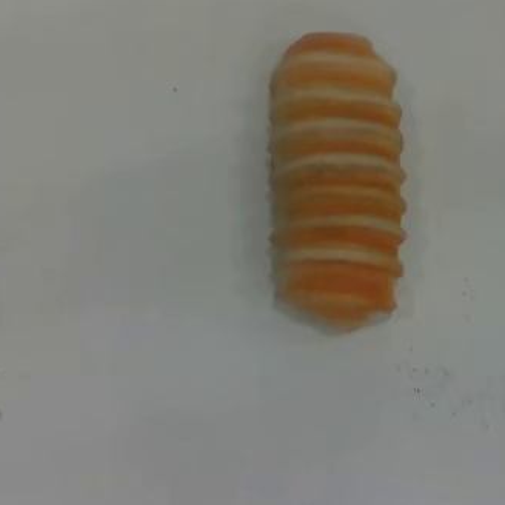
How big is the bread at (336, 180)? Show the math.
Actual size ≈ 13.6 cm
Edge pixels: (334, 32), (339, 328)
Size in the image = √((339 - 334)² + (328 - 32)²) = 296 px
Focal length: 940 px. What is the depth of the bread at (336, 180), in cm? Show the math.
Distance = focal length × actual size / size in the image = 940 × 13.6 / 296 = 43.2 cm
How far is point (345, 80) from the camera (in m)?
0.42
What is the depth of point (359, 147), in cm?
40.8
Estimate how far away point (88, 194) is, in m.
0.44
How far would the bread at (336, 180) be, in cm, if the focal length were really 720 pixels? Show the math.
Distance = focal length × actual size / size in the image = 720 × 13.6 / 296 = 33.1 cm
